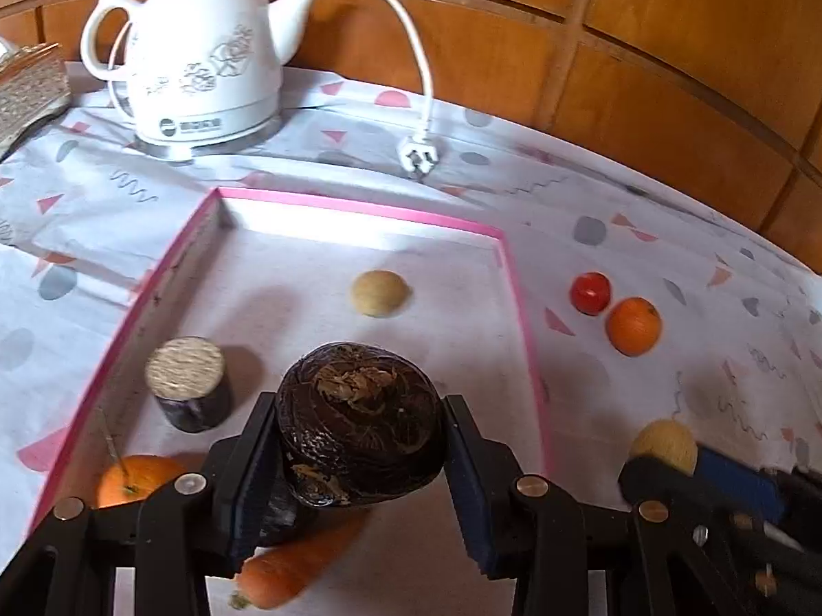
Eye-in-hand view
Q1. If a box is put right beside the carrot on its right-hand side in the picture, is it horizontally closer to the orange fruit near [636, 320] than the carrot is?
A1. Yes

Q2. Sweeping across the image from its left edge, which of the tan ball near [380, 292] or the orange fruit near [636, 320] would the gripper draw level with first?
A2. The tan ball

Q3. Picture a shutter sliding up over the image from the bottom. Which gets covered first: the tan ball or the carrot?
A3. The carrot

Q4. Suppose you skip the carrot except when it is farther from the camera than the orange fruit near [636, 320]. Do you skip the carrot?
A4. Yes

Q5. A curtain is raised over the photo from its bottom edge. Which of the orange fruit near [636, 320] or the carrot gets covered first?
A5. The carrot

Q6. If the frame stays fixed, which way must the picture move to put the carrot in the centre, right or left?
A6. Right

